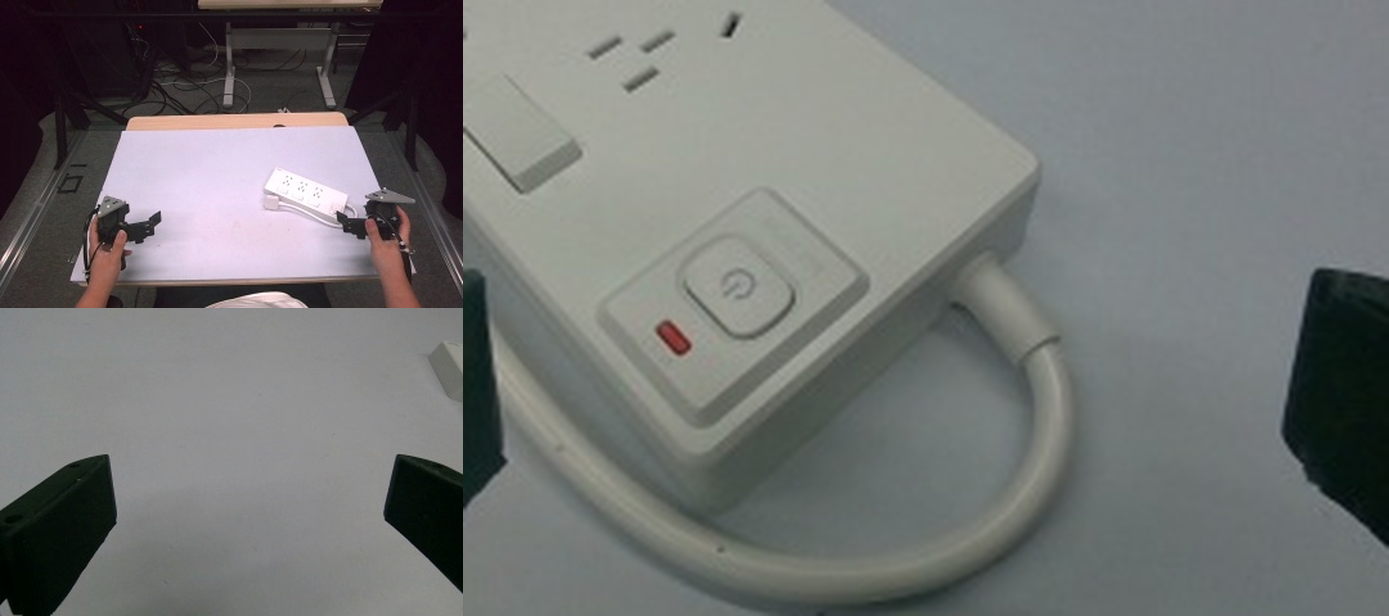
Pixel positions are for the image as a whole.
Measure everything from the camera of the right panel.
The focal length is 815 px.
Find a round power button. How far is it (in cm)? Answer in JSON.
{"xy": [745, 289], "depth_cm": 13.7}
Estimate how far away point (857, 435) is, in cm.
15.0
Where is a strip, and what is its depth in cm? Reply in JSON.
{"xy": [640, 80], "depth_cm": 16.5}
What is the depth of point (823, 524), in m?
0.142
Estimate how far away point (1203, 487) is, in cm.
14.5
